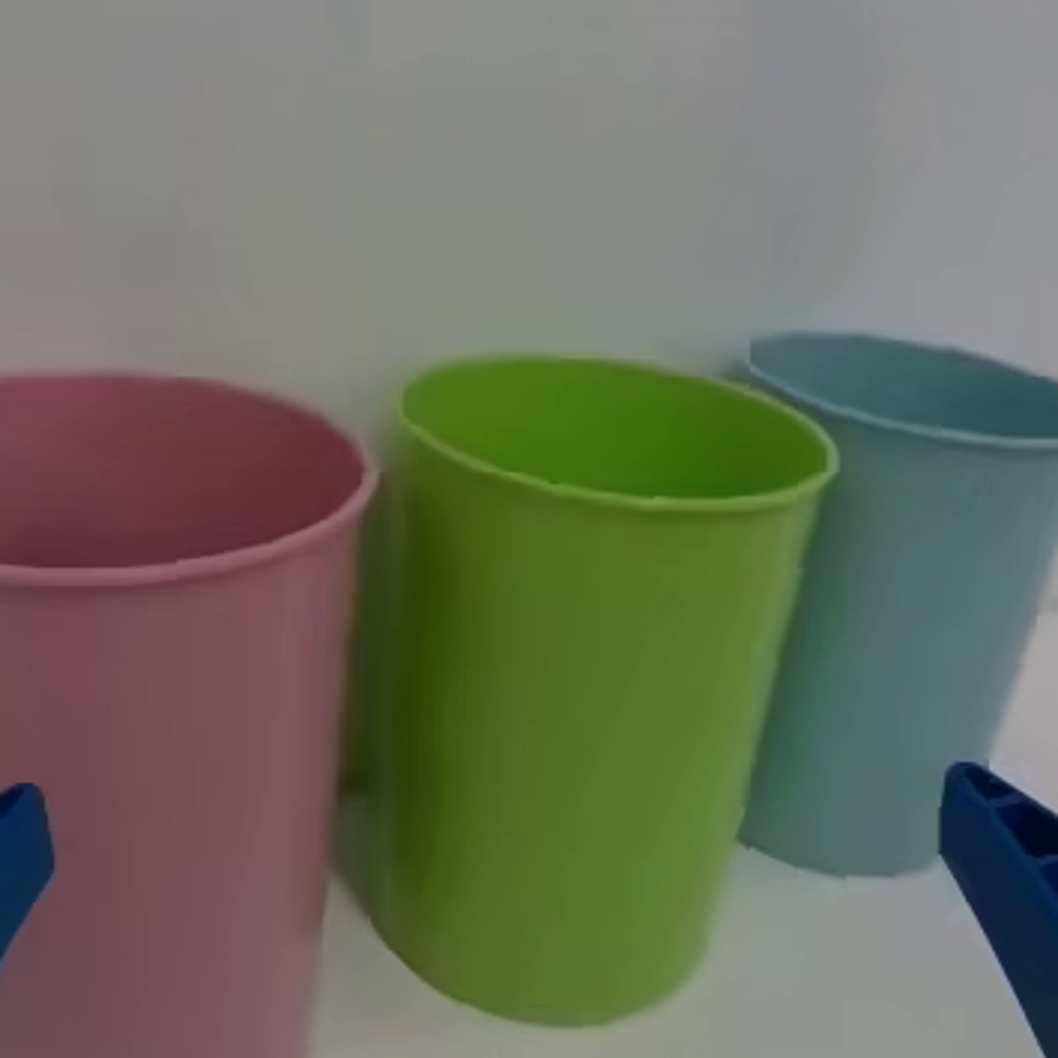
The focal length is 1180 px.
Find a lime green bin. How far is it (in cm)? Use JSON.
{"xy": [587, 623], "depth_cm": 38.0}
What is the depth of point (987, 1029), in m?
0.47
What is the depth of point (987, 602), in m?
0.50
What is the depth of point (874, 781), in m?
0.53
